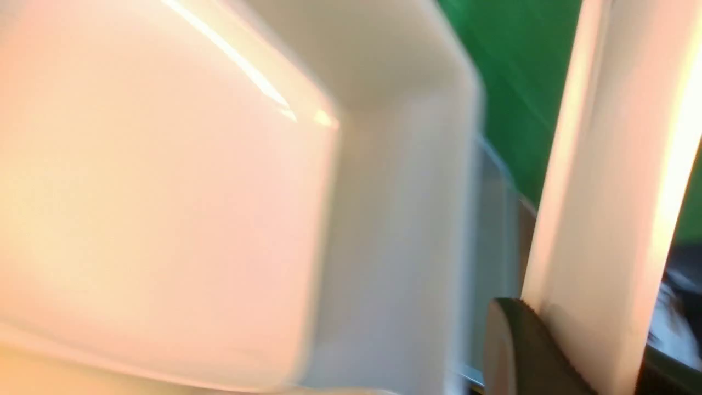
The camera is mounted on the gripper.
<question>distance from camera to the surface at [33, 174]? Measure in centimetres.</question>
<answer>23.5 cm</answer>
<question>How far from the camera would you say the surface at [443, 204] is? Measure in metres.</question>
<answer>0.413 m</answer>
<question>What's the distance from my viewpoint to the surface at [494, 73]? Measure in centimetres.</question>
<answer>49.7 cm</answer>
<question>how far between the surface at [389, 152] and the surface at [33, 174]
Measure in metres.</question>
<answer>0.287 m</answer>
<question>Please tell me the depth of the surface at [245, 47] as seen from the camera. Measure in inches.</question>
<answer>13.6 in</answer>
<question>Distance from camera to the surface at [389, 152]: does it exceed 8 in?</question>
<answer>Yes</answer>
